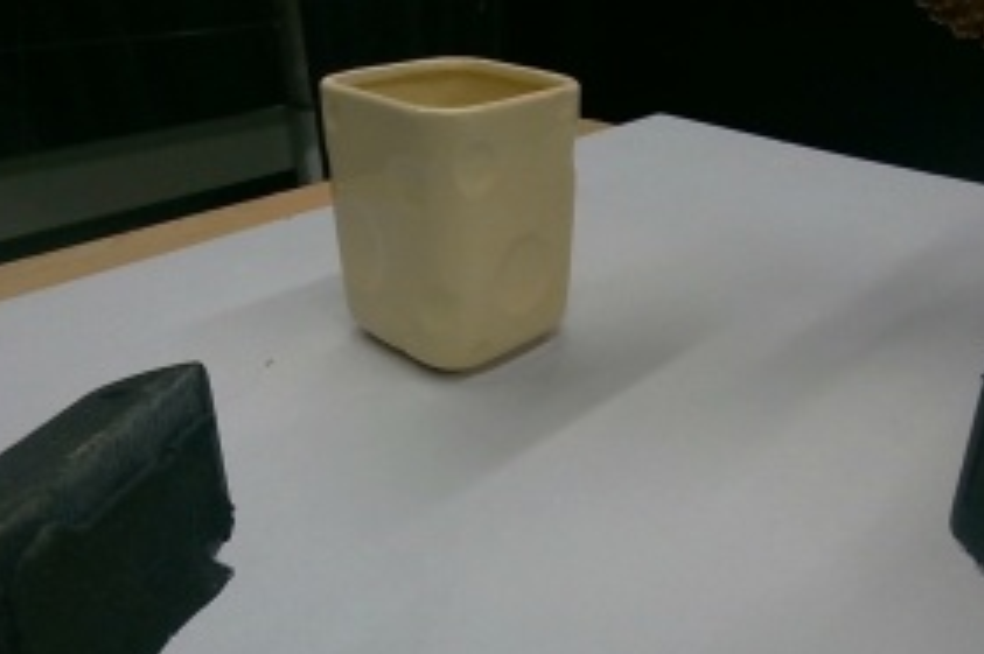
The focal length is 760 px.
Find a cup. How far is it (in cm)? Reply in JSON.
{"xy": [453, 211], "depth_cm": 27.7}
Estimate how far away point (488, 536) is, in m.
0.248
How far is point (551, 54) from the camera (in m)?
1.369
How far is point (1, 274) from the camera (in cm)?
44.1
